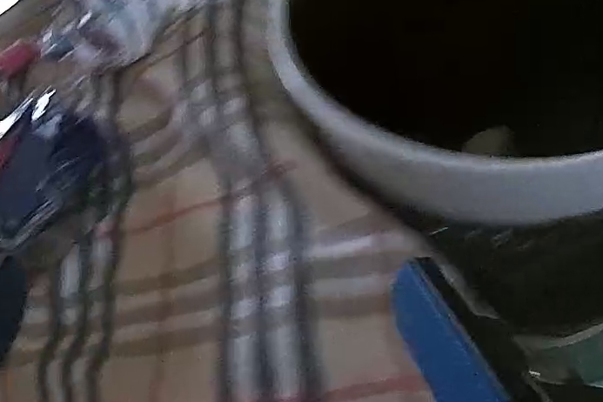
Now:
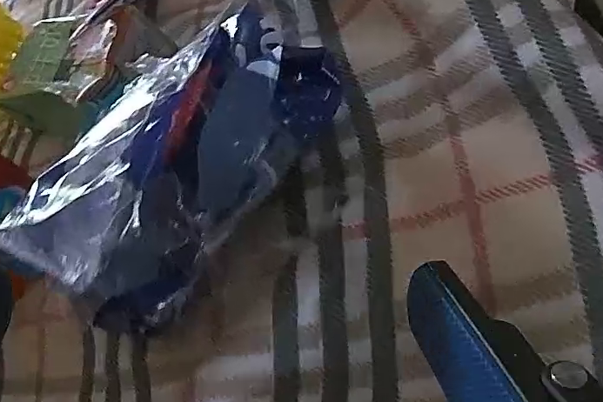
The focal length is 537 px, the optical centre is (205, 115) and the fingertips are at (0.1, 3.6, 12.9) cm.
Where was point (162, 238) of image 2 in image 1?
out of view
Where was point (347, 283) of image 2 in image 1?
[94, 267]
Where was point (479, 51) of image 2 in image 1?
[182, 117]
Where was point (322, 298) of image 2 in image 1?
[81, 277]
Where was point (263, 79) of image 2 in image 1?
[41, 139]
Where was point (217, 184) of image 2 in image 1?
[19, 203]
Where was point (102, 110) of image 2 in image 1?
out of view
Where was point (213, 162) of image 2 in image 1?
[15, 189]
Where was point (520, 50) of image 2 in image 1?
[202, 115]
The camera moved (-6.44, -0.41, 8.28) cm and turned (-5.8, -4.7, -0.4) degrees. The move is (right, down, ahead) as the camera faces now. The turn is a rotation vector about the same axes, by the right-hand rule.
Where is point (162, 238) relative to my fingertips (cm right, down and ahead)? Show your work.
Match in image 1: out of view, so can't triangulate
Depth by eye ≈ 13.6 cm
Right of the camera = (x − centre x) × depth ÷ focal length = (162 − 205) × 13.6 ÷ 537 = -1.1 cm
Down from the camera = (y − centre y) × depth ÷ focal length = (238 − 115) × 13.6 ÷ 537 = 3.1 cm
From the fingertips = (right, down, depth) − fingertips = (-1.1, 3.1, 13.6) − (0.1, 3.6, 12.9) = (-1.2, -0.5, 0.7) cm
Is that point where the fingertips would close? maybe
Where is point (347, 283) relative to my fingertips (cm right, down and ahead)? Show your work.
Match in image 1: (94, 267)
Lens distortion: large, but it mostly cancels out here
With the camera's turn undone = (94, 267) rotated by (5.8, 4.7, 0.4) degrees = (140, 208)
Parallax in x = 140 − 347 = -207 px
Pixels from centre = 140 − 205 = -65 px
Depth = (focal length × move right − pixels from centre × move ahead) ÷ parallax = (537 × (-6.44) − (-65) × 8.28) ÷ (-207) = (-3458.28 − (-538.2)) ÷ (-207) = -2920.08 ÷ (-207) = 14.1 cm
Right of the camera ≈ 4.0 cm
Down from the camera ≈ 4.7 cm
From the fingertips = (right, down, depth) − fingertips = (4.0, 4.7, 14.1) − (0.1, 3.6, 12.9) = (3.9, 1.1, 1.2) cm
Is that point where the fingertips would close? maybe
